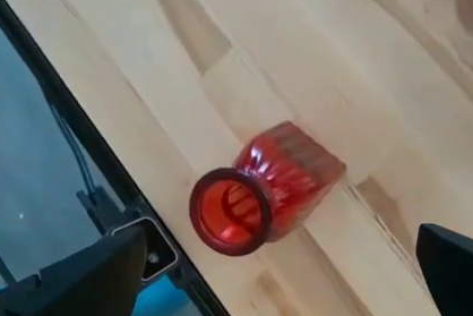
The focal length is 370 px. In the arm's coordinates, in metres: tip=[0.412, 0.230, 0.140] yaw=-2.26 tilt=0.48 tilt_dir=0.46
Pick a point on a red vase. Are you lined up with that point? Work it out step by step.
Red vase: at (255, 198)
Spot straight below the gripper: (359, 173)
Gap right in the picture ~ -0.024 m
Gap up in the picture ~ 0.004 m
Picture right, in the arm's axes = (cos(yaw), sin(yaw)) = (cos(-2.26), sin(-2.26)) = (-0.636, -0.772)
Picture up, in the arm's axes = (-sin(yaw), cos(yaw)) = (0.772, -0.636)
Move = gap right * picture right + gap up * picture up = -0.024 * (-0.636, -0.772) + 0.004 * (0.772, -0.636) = (0.018, 0.016) m
New position = tip + move = (0.412, 0.230) + (0.018, 0.016) = (0.430, 0.246) m
Length of the move = sqrt(0.018**2 + 0.016**2) = 0.024 m
Lined up (within 0.02 m)? 0.024 >= 0.02, so no
